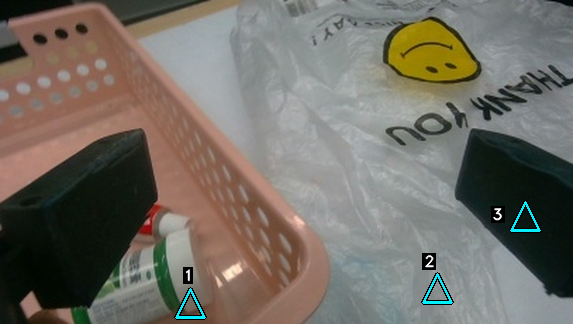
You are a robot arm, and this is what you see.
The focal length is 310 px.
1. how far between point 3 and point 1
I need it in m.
0.138 m
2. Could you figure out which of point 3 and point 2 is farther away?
point 2
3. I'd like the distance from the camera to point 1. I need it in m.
0.145 m
